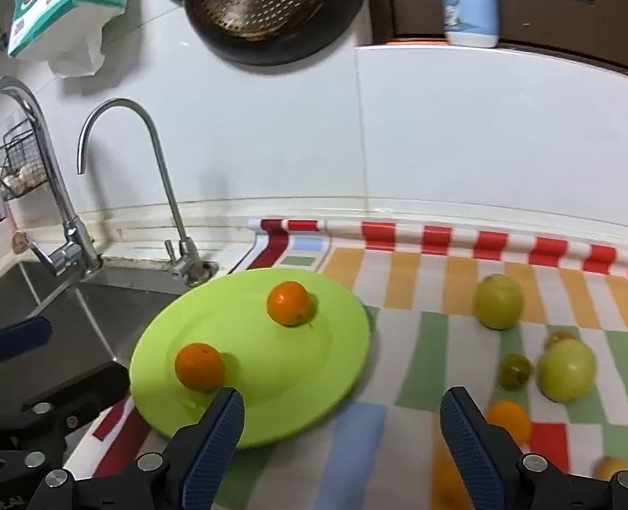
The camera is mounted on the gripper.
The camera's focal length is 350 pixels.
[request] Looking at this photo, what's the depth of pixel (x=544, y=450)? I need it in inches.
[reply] 6.9
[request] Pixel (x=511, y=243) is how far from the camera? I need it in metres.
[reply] 0.363
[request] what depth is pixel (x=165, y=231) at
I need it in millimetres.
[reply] 557
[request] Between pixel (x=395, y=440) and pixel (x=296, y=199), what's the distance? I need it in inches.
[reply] 13.1
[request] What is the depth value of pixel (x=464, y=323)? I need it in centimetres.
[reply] 30.3
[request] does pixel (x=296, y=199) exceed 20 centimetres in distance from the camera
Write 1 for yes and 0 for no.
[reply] 1
